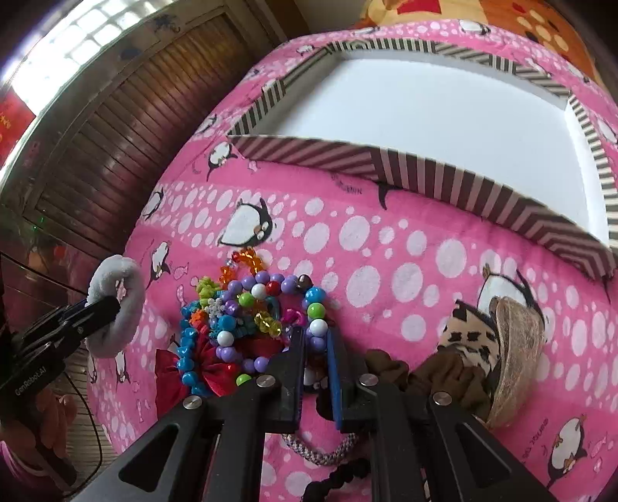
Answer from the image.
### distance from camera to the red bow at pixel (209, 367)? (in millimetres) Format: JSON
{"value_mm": 130}

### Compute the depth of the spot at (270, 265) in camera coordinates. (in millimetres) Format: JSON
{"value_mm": 160}

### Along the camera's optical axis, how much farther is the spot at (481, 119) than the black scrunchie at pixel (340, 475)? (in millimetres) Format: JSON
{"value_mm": 45}

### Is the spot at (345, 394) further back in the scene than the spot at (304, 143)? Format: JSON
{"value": false}

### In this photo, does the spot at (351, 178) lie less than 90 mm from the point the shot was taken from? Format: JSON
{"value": false}

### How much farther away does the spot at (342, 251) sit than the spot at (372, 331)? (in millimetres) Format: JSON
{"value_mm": 22}

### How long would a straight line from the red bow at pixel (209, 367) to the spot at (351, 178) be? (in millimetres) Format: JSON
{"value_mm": 159}

